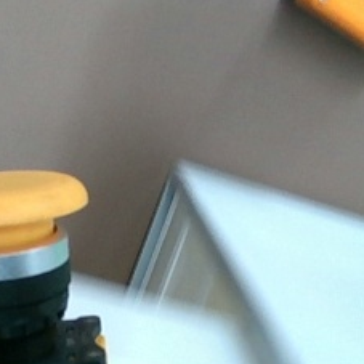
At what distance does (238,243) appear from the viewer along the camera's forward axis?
32.1 cm

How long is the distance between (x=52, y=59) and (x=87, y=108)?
0.043 meters

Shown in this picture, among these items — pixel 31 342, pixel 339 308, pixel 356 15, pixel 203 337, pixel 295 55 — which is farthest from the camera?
pixel 295 55

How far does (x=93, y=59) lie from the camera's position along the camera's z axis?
1.432 ft

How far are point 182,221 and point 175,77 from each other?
0.109 meters

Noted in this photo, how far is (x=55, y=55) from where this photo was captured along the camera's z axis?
431mm

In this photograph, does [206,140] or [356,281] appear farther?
[206,140]

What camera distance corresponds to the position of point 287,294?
0.899 ft

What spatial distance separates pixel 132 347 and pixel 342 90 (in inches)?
11.75

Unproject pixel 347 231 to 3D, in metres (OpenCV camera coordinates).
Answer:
(0.108, 0.033, 0.446)

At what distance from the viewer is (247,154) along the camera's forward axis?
47.4 centimetres

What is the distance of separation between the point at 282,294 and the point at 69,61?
0.242 meters

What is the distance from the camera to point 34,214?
13.2 cm

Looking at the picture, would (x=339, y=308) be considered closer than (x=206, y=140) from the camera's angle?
Yes

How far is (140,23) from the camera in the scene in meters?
0.433

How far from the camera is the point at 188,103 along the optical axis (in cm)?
45.6

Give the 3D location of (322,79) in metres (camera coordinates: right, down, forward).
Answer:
(0.097, -0.073, 0.463)
